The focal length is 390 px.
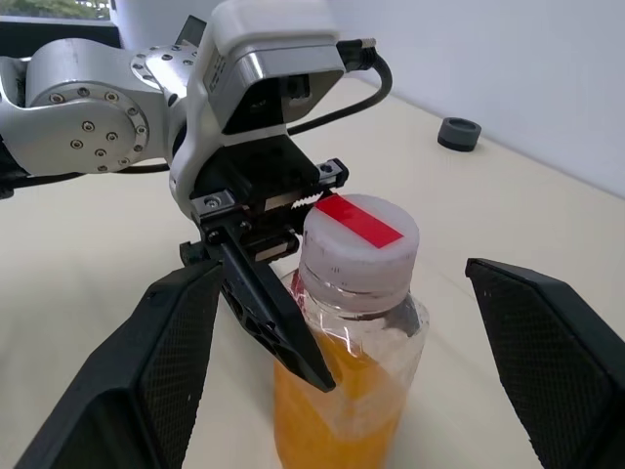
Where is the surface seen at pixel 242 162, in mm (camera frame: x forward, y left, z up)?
(161, 26, 30)

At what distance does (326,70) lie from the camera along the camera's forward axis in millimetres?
132

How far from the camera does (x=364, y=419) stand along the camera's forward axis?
0.485ft

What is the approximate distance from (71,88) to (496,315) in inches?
8.04

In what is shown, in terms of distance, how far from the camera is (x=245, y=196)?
152mm

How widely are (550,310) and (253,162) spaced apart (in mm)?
122

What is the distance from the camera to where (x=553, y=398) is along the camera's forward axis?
2.70 inches

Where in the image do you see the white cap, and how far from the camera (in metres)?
[360,243], 0.117 metres

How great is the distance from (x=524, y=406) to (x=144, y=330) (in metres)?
0.076

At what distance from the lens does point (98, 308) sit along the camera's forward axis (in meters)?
0.294

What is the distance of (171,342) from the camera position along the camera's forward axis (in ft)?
0.223

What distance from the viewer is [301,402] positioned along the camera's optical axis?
0.148 m

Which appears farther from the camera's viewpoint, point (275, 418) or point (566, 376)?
point (275, 418)

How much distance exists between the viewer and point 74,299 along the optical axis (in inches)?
11.70

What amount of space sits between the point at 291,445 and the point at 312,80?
6.38 inches

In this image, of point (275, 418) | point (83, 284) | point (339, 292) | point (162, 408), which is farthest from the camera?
point (83, 284)

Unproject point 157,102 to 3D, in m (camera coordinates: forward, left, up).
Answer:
(0.206, 0.079, 0.071)

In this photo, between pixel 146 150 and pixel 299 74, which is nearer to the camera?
pixel 299 74
